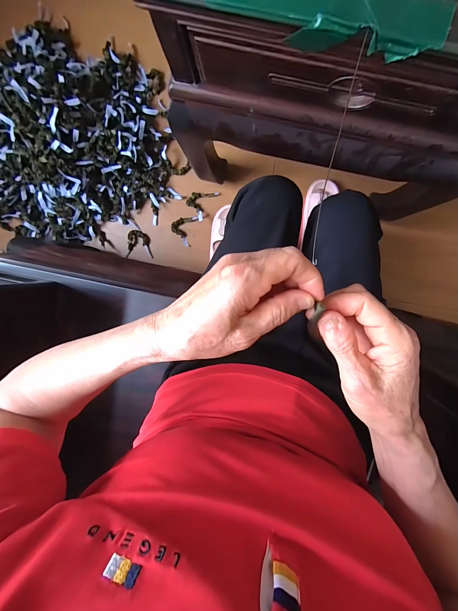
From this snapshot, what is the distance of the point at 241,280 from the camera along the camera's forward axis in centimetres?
16.7

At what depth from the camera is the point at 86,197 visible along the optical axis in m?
0.843

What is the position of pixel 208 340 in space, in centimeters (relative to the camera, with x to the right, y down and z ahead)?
(-1.4, 2.4, 18.4)

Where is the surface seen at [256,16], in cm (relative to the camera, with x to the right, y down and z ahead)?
(3.0, -30.0, 27.9)

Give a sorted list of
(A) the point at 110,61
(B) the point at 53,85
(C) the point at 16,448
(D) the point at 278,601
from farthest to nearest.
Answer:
1. (A) the point at 110,61
2. (B) the point at 53,85
3. (C) the point at 16,448
4. (D) the point at 278,601

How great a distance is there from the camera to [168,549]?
147 mm

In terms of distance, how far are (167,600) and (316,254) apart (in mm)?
403

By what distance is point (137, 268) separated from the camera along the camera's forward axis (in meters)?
0.673

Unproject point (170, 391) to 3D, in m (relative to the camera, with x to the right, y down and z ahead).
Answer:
(-0.080, 0.119, 0.370)

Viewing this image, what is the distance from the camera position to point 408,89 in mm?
332

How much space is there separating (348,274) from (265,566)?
1.189 feet

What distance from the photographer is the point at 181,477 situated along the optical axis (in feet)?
0.639

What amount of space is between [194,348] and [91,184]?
848 mm

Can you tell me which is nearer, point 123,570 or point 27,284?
point 123,570

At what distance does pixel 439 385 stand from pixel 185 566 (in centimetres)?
40.7

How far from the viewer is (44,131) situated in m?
0.708

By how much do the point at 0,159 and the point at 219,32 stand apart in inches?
32.22

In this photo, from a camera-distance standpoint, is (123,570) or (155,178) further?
(155,178)

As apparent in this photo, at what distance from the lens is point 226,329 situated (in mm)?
179

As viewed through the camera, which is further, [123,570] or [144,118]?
[144,118]

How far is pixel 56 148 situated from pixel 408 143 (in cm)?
81.1

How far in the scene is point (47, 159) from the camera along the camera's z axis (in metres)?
0.727

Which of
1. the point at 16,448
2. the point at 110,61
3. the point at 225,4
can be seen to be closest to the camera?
the point at 16,448
